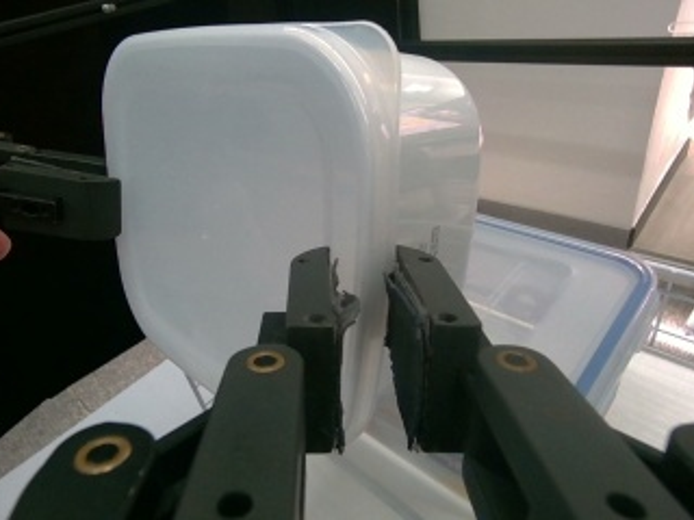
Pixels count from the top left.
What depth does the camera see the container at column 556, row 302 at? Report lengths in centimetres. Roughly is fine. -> Approx. 21 cm
